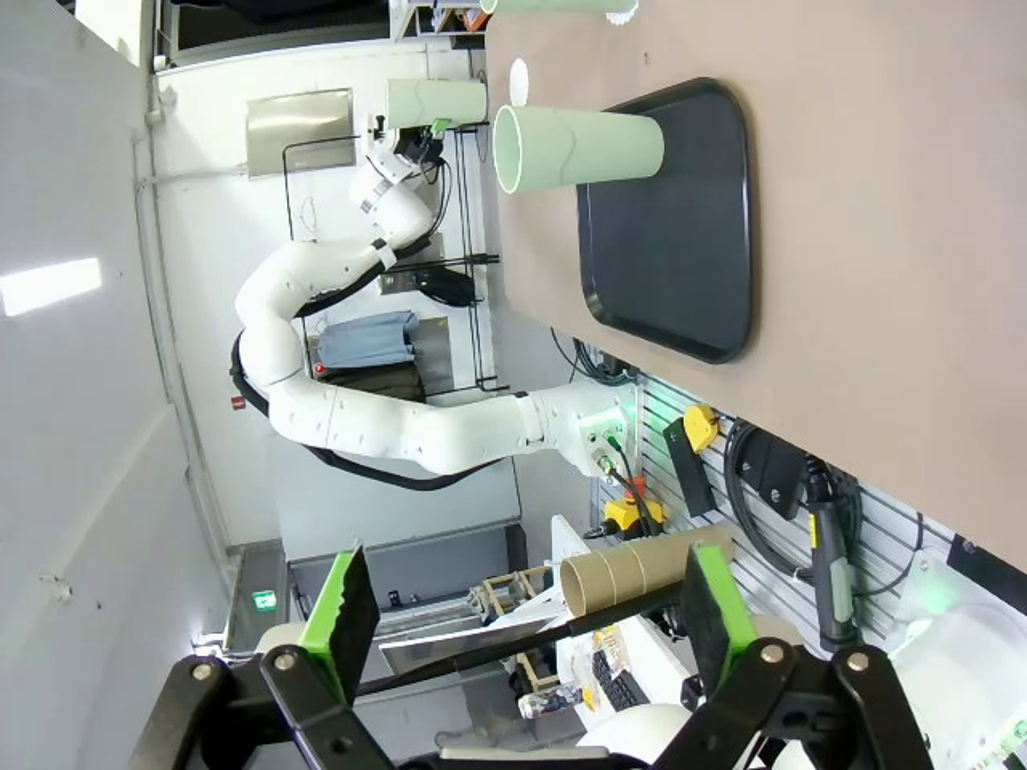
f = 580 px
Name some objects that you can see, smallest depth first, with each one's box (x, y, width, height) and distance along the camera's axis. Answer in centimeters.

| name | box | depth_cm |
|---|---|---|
| black plastic tray | [578, 79, 175, 285] | 58.2 |
| brown cardboard tube | [560, 553, 55, 65] | 72.2 |
| brown cardboard tube | [597, 545, 48, 58] | 73.8 |
| brown cardboard tube | [626, 526, 109, 66] | 75.6 |
| black keyboard | [592, 650, 58, 62] | 104.5 |
| green exit sign | [252, 590, 26, 23] | 410.3 |
| blue cloth | [318, 311, 101, 58] | 417.3 |

